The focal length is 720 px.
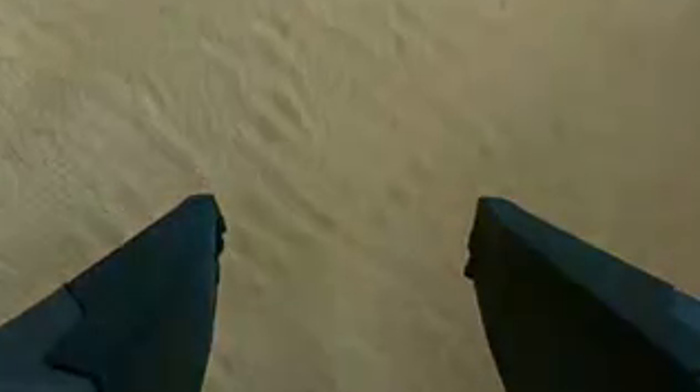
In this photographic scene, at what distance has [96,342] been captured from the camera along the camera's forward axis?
6.3 centimetres

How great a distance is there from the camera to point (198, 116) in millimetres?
136

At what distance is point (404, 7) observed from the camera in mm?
144

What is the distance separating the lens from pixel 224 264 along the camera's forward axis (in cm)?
13.4

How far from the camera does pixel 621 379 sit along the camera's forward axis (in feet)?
0.235

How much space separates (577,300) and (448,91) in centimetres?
7.2

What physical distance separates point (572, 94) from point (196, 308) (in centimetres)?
9.2

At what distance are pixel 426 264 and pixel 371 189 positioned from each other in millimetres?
17

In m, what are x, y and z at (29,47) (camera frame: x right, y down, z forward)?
(-0.062, -0.029, 0.134)

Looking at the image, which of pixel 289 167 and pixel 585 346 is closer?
pixel 585 346

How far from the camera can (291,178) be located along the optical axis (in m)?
0.137

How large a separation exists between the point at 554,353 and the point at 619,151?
0.073 metres

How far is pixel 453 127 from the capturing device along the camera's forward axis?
0.142m

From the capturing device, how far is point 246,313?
5.24 inches

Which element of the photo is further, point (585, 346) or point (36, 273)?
point (36, 273)

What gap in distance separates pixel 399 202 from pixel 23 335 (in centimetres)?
8.5

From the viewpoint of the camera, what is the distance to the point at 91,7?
0.446 feet

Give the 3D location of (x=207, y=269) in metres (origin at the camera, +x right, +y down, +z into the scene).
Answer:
(-0.019, 0.009, 0.093)

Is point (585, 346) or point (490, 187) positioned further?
point (490, 187)

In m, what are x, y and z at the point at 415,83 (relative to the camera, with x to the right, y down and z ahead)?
(0.013, -0.023, 0.142)

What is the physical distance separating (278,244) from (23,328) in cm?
7.2
